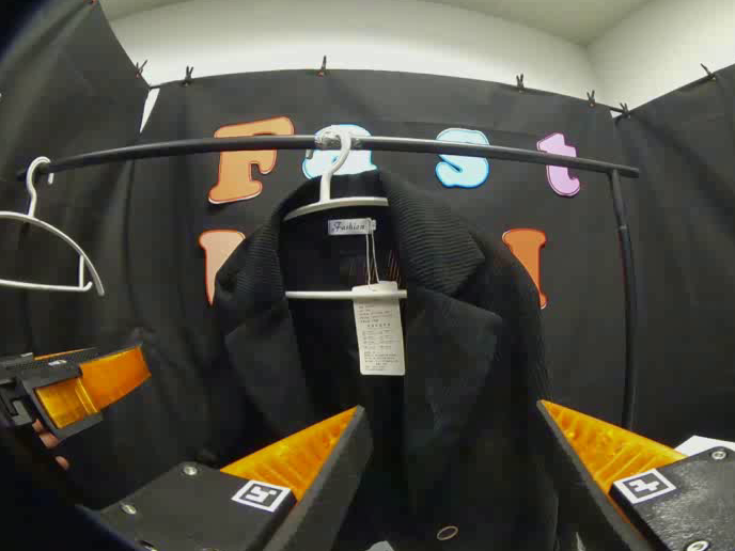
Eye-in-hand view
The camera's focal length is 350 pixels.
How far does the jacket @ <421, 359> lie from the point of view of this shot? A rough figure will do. approx. 25 centimetres
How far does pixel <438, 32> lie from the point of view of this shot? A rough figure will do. approx. 191 centimetres
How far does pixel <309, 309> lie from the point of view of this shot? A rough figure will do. approx. 40 centimetres
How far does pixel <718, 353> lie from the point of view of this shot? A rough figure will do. approx. 77 centimetres
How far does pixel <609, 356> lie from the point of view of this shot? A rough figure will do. approx. 120 centimetres
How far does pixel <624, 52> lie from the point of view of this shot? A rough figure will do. approx. 162 centimetres
